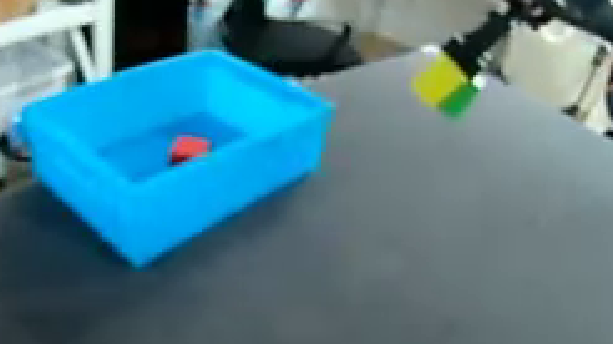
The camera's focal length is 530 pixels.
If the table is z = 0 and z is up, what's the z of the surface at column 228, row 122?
0.000 m.
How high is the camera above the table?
0.264 m.
